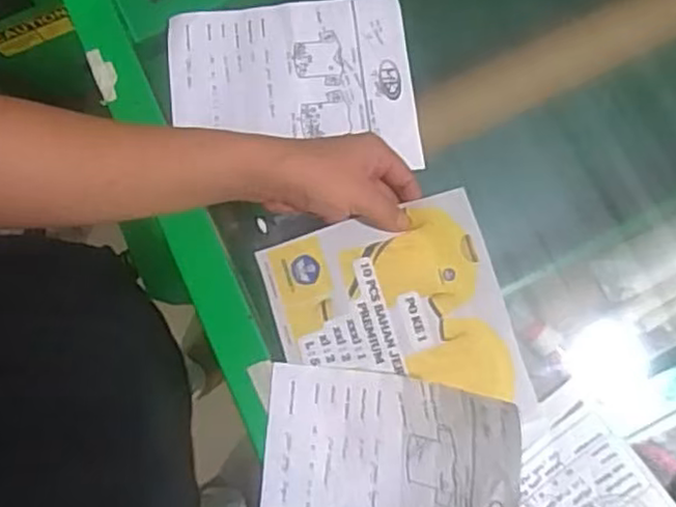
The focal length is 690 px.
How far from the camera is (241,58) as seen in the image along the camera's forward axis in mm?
576

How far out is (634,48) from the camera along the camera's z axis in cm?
85.5

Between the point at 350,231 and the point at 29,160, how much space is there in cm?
25.2

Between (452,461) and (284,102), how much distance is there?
0.303 meters

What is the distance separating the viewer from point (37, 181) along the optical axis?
1.349 feet

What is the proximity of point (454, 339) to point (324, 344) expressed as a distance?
0.102 metres

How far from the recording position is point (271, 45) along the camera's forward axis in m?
0.576

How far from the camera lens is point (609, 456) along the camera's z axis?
22.10 inches

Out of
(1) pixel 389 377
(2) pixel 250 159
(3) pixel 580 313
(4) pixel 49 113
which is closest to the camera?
(4) pixel 49 113

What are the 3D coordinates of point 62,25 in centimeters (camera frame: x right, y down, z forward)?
(-42.7, -35.3, 100.7)

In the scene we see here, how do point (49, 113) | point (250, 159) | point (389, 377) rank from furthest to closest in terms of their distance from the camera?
point (389, 377)
point (250, 159)
point (49, 113)

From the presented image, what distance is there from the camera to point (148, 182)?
17.78 inches

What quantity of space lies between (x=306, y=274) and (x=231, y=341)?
0.079 meters

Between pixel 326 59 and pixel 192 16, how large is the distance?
0.123 meters

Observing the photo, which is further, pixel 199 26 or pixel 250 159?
pixel 199 26

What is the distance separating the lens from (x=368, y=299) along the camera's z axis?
567 millimetres

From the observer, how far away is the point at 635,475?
21.96 inches

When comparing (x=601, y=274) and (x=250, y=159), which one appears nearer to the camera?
(x=250, y=159)

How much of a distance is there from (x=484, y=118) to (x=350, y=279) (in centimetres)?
41.6

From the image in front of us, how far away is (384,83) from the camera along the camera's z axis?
1.912 feet

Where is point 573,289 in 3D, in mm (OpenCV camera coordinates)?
(293, 37, 902)

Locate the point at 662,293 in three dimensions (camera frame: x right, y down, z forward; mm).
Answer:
(396, 41, 889)
